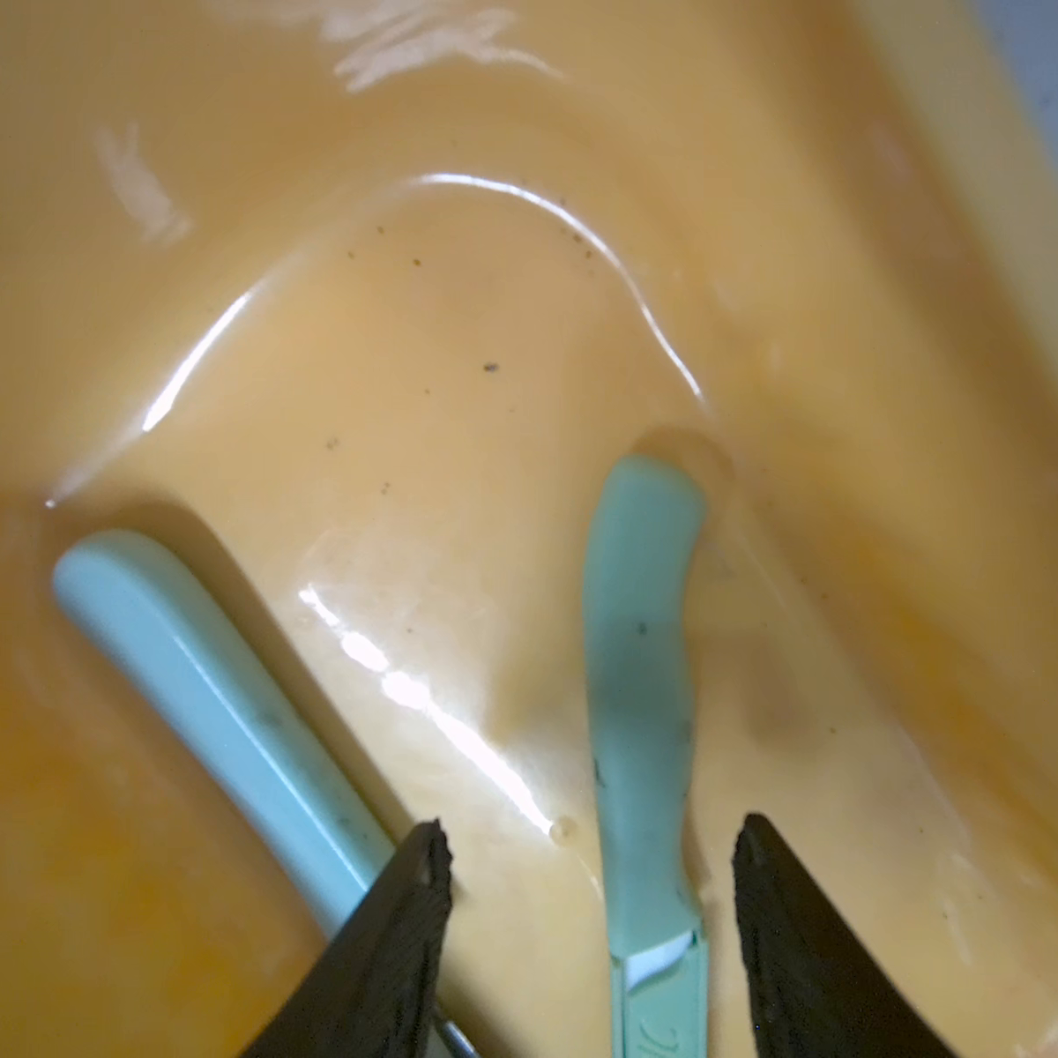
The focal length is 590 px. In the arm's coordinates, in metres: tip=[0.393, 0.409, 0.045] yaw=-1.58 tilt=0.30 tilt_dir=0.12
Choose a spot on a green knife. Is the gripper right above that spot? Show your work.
Green knife: at (638, 659)
Going straight down, the gripper lands at: (589, 789)
Gap right in the image ≈ 0.008 m
Gap up in the image ≈ 0.025 m
Image right, in the arm's axes = (cos(yaw), sin(yaw)) = (cos(-1.58), sin(-1.58)) = (-0.009, -1.000)
Image up, in the arm's axes = (-sin(yaw), cos(yaw)) = (1.000, -0.009)
Move = gap right * image right + gap up * image up = 0.008 * (-0.009, -1.000) + 0.025 * (1.000, -0.009) = (0.025, -0.008) m
Target = tip + move = (0.393, 0.409) + (0.025, -0.008) = (0.418, 0.401) m
Length of the move = sqrt(0.025^2 + (-0.008)^2) = 0.026 m
Lined up (within 0.02 m)? 0.026 >= 0.02, so no
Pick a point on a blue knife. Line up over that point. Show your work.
Blue knife: at (222, 678)
Going straight down, the gripper lands at: (589, 789)
Gap right in the image ≈ -0.067 m
Gap up in the image ≈ 0.020 m
Image right, in the arm's axes = (cos(yaw), sin(yaw)) = (cos(-1.58), sin(-1.58)) = (-0.009, -1.000)
Image up, in the arm's axes = (-sin(yaw), cos(yaw)) = (1.000, -0.009)
Move = gap right * image right + gap up * image up = -0.067 * (-0.009, -1.000) + 0.020 * (1.000, -0.009) = (0.021, 0.067) m
Target = tip + move = (0.393, 0.409) + (0.021, 0.067) = (0.414, 0.476) m
Length of the move = sqrt(0.021^2 + 0.067^2) = 0.070 m
Lined up before moving (within 0.02 m)? 0.070 >= 0.02, so no
